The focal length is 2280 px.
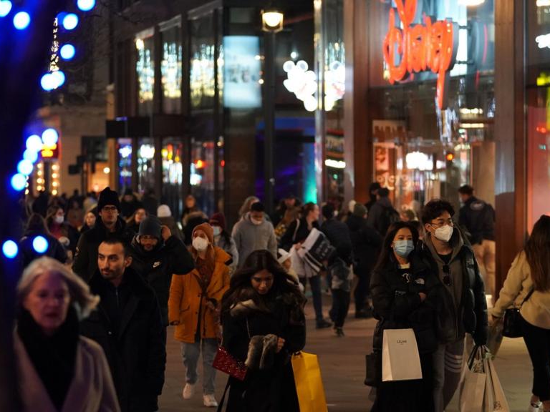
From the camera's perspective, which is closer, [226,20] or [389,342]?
[389,342]

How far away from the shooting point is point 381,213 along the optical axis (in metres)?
35.1

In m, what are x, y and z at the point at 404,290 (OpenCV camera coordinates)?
(0.95, 0.62, 16.65)

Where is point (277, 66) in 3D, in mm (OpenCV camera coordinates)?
(72, -4018, 65669)

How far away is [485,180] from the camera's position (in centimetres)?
3661

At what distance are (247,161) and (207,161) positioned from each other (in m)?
3.44

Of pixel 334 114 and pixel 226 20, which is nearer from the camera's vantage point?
pixel 334 114

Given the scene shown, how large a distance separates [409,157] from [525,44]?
34.1 ft

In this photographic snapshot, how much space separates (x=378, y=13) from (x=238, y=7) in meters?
19.8

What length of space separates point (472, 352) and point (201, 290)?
3.34 metres

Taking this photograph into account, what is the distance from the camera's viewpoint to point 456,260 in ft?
57.6

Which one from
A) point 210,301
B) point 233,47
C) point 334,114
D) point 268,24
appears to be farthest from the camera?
point 233,47

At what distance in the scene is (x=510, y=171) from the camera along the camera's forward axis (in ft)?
107

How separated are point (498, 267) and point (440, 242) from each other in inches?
603

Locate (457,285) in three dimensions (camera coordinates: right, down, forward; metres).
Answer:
(1.39, 0.61, 17.42)

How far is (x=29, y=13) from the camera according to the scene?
308 inches

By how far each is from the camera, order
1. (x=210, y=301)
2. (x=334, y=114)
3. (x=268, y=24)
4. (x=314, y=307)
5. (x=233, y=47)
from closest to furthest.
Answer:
1. (x=210, y=301)
2. (x=314, y=307)
3. (x=268, y=24)
4. (x=334, y=114)
5. (x=233, y=47)

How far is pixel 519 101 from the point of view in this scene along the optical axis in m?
32.3

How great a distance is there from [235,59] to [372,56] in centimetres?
1949

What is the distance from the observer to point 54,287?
28.3 ft

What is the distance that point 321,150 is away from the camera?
49.6 metres

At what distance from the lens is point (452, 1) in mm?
38599

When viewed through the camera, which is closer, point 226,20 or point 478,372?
point 478,372
